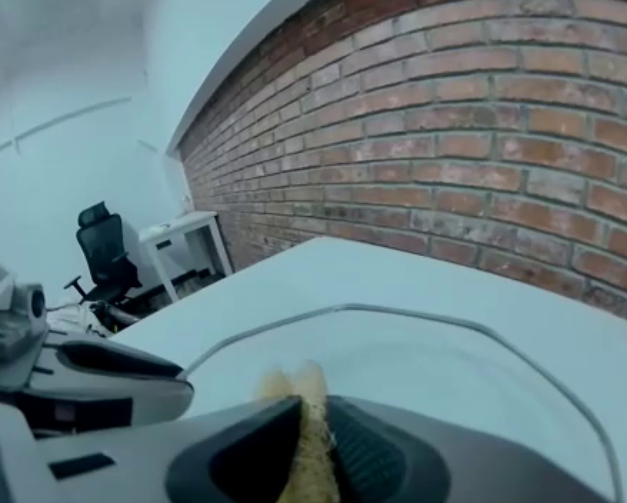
- Where along the depth axis is the sponge seen at (303, 456), counting from the camera? Answer in a sentence.
- The sponge seen at (303, 456) sits about 7.9 cm away.
- Where along the depth axis is point (466, 239), counting from the camera? Answer in a sentence.
- Point (466, 239) sits about 42.9 cm away.
- Where along the depth axis is point (504, 305), counting from the camera? Answer in a sentence.
- Point (504, 305) sits about 24.4 cm away.
- Where along the depth axis is point (310, 293), counting from the camera? Answer in a sentence.
- Point (310, 293) sits about 34.5 cm away.
